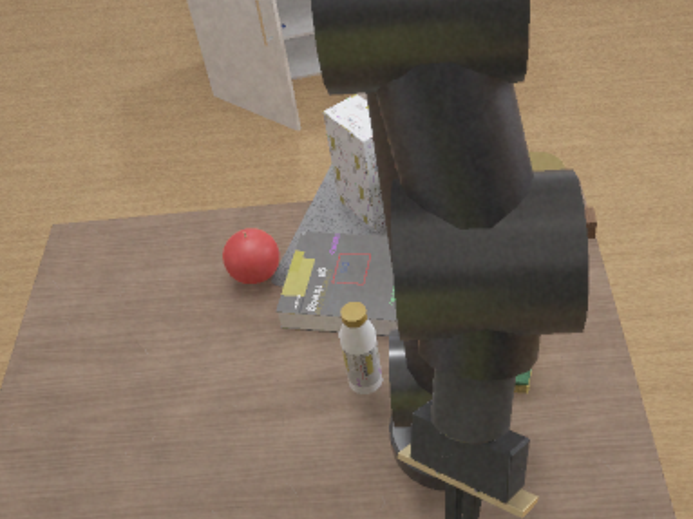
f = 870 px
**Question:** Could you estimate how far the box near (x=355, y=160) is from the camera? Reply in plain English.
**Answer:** The box near (x=355, y=160) has a depth from the camera of 123.1 cm.

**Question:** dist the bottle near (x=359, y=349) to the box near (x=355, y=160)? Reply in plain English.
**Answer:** Taking depth into account, the bottle near (x=359, y=349) and the box near (x=355, y=160) are 31.4 cm apart.

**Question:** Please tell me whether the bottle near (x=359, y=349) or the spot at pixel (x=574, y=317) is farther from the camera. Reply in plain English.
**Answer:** Between the bottle near (x=359, y=349) and the spot at pixel (x=574, y=317), the object deeper in the scene is the bottle near (x=359, y=349).

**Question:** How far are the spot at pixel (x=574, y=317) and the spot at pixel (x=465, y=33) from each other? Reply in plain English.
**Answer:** The distance of the spot at pixel (x=574, y=317) from the spot at pixel (x=465, y=33) is about 18.4 cm.

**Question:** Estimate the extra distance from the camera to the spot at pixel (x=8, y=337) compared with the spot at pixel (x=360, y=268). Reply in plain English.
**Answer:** The camera's distance to the spot at pixel (x=8, y=337) is greater than its distance to the spot at pixel (x=360, y=268) by 114.9 cm.

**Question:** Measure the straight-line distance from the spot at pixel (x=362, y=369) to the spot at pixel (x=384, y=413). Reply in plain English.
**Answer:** distance from the spot at pixel (x=362, y=369) to the spot at pixel (x=384, y=413) is roughly 6.4 cm

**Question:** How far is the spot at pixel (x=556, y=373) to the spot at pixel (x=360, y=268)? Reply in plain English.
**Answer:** The real-world distance between the spot at pixel (x=556, y=373) and the spot at pixel (x=360, y=268) is approximately 30.0 cm.

